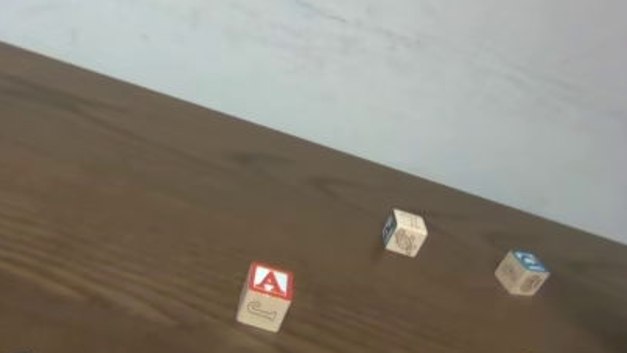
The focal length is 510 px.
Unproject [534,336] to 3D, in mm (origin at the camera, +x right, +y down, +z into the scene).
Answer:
(188, 137, 437)

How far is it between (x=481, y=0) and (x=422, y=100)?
12.6 cm

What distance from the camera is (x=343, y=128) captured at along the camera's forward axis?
25.61 inches

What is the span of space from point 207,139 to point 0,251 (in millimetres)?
262

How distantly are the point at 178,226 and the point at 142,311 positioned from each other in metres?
0.098

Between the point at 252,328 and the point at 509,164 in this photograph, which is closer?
the point at 252,328

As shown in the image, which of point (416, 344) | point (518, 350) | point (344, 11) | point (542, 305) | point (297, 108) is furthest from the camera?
point (297, 108)

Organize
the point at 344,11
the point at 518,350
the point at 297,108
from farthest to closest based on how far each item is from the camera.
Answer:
the point at 297,108 > the point at 344,11 > the point at 518,350

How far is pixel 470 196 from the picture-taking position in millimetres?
651

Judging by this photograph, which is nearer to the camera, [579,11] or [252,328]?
[252,328]

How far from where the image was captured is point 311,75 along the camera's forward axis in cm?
62.2

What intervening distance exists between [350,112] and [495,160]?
19.9 centimetres

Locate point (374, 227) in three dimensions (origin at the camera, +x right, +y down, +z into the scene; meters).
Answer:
(0.058, 0.051, 0.501)

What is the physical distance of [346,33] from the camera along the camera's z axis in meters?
0.604

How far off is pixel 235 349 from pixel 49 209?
0.575 ft

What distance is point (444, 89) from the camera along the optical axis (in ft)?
2.075

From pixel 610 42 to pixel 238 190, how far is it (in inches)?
18.31

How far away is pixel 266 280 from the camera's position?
329mm

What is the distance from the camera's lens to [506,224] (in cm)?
61.8

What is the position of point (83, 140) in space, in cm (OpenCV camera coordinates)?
(-21.3, -3.3, 45.4)

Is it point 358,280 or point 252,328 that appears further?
point 358,280

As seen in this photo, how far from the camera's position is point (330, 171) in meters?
0.574

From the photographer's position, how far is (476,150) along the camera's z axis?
66.5cm
